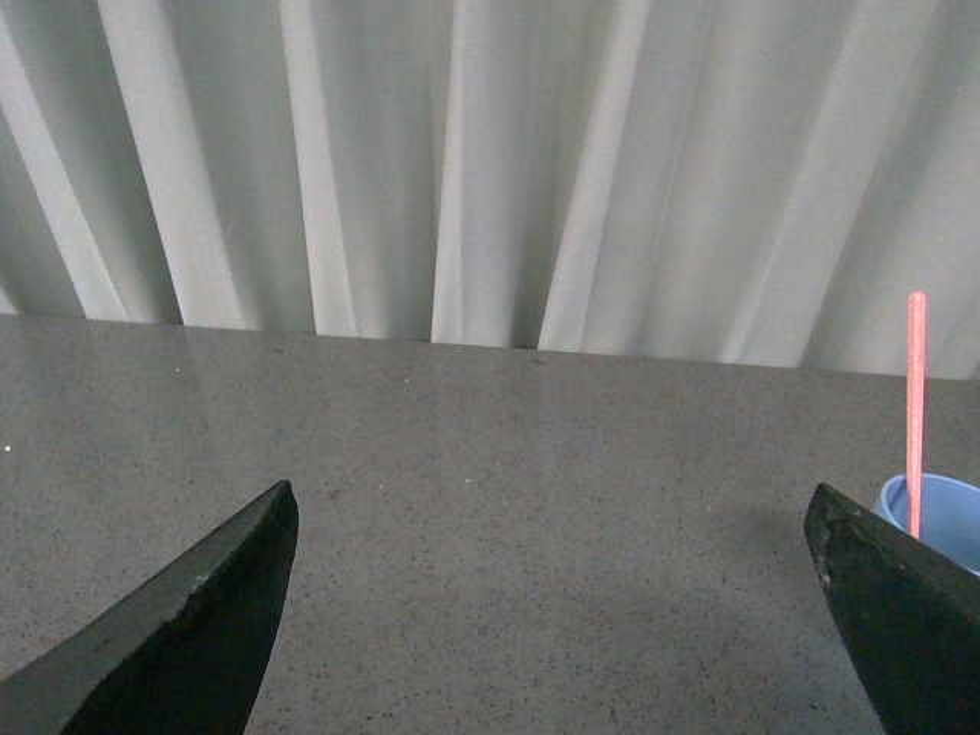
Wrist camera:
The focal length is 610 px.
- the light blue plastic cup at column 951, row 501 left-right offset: 27.2 centimeters to the right
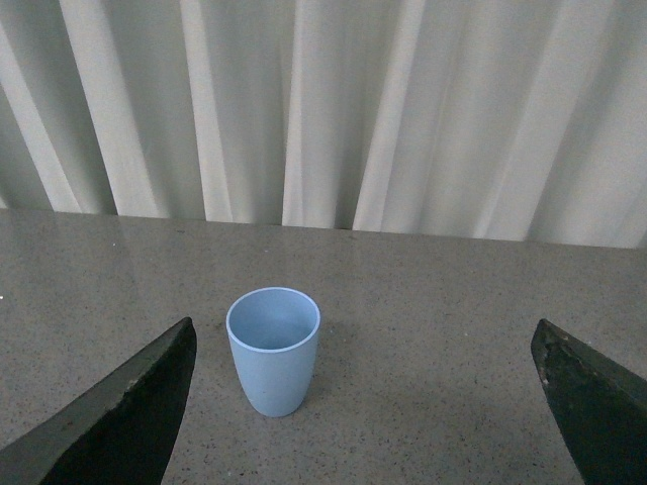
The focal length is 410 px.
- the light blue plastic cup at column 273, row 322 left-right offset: 5.6 centimeters to the left
